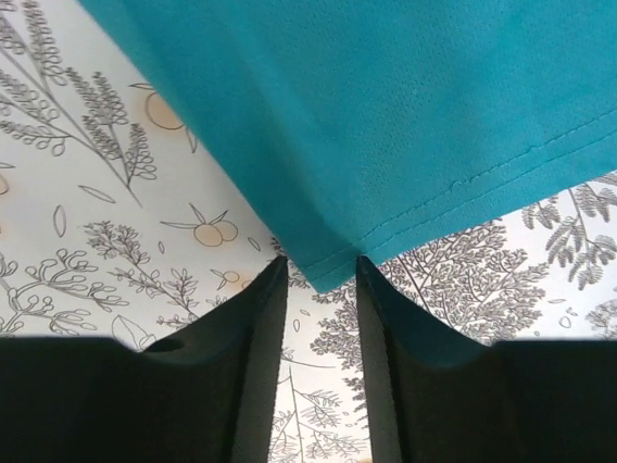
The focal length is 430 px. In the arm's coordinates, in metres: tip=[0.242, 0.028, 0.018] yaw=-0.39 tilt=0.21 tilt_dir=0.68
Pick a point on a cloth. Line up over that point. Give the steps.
Cloth: pixel (390, 94)
Where the gripper would land: (319, 253)
Offset right in the picture ~ 0.019 m
Offset up in the picture ~ 0.060 m
Picture right, in the arm's axes = (cos(yaw), sin(yaw)) = (cos(-0.39), sin(-0.39)) = (0.925, -0.380)
Picture up, in the arm's axes = (-sin(yaw), cos(yaw)) = (0.380, 0.925)
Move = offset right * picture right + offset up * picture up = 0.019 * (0.925, -0.380) + 0.060 * (0.380, 0.925) = (0.040, 0.048) m
Goal = tip + move = (0.242, 0.028) + (0.040, 0.048) = (0.282, 0.076) m
Distance to move = sqrt(0.040**2 + 0.048**2) = 0.062 m
Lined up before the move (within 0.02 m)? 0.062 >= 0.02, so no
